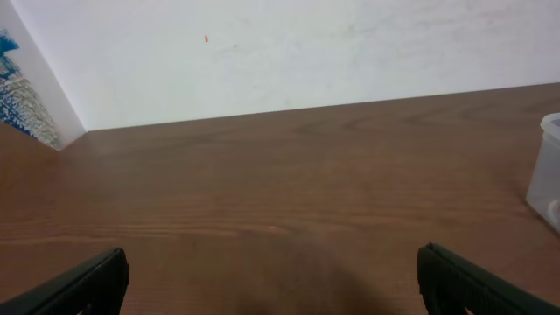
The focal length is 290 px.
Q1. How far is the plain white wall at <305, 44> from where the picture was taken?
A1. 53.5 cm

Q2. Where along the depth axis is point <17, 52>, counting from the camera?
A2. 52.3 cm

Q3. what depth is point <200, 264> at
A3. 30.1 cm

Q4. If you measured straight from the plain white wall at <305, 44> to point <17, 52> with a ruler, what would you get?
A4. 53.5 cm

